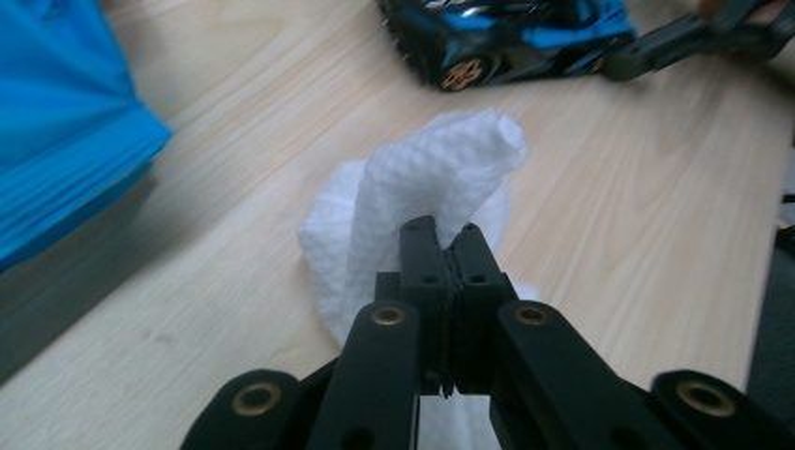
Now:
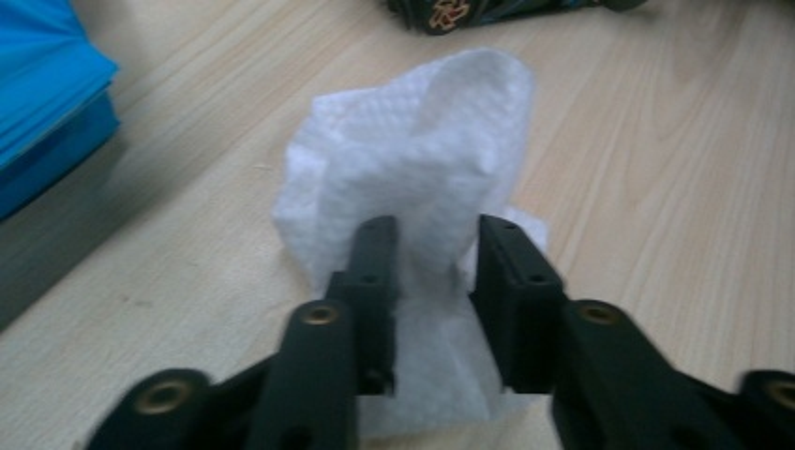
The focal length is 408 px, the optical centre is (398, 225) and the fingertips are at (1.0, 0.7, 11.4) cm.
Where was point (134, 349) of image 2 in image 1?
[152, 386]
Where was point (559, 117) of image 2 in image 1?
[552, 180]
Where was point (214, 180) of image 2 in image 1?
[237, 221]
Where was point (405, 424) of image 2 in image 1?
out of view
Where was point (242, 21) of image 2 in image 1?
[271, 65]
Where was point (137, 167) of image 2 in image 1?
[166, 204]
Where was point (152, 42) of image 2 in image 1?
[185, 80]
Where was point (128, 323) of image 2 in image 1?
[149, 358]
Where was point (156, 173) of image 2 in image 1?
[184, 210]
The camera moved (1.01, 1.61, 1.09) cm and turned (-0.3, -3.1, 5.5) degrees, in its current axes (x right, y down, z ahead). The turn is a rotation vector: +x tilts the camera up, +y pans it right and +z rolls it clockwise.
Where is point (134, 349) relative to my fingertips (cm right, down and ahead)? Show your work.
Match in image 1: (152, 386)
Lens distortion: small
Corrected for the turn = (152, 386) rotated by (0.3, 3.1, -5.5) degrees = (197, 400)
Shift in x = 197 - 134 = 63 px
Pixels from centre = 197 - 398 = -201 px
Depth = (focal length * move right - pixels from centre * move ahead) / shift = (408 * 1.01 - (-201) * 1.09) / 63 = (412.08 - (-219.09)) / 63 = 631.17 / 63 = 10.0 cm
Right of the camera = (x - centre x) * depth / focal length = (134 - 398) * 10.0 / 408 = -6.5 cm
Down from the camera = (y - centre y) * depth / focal length = (349 - 225) * 10.0 / 408 = 3.0 cm
Offset = (right, down, depth) - fingertips = (-6.5, 3.0, 10.0) - (1.0, 0.7, 11.4) = (-7.5, 2.3, -1.4) cm
Between the fingers? no
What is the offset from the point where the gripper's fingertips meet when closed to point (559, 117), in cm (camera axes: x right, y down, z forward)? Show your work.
Match in image 1: (552, 180)
Lens distortion: small
Corrected for the turn = (552, 180) rotated by (0.3, 3.1, -5.5) degrees = (573, 161)
Shift in y = 161 - 117 = 44 px
Pixels from centre = 161 - 225 = -64 px
Depth = (focal length * move down - pixels from centre * move ahead) / shift = (408 * 1.61 - (-64) * 1.09) / 44 = (656.88 - (-69.76)) / 44 = 726.64 / 44 = 16.5 cm
Right of the camera = (x - centre x) * depth / focal length = (559 - 398) * 16.5 / 408 = 6.5 cm
Down from the camera = (y - centre y) * depth / focal length = (117 - 225) * 16.5 / 408 = -4.4 cm
Offset = (right, down, depth) - fingertips = (6.5, -4.4, 16.5) - (1.0, 0.7, 11.4) = (5.5, -5.1, 5.1) cm
Between the fingers? no
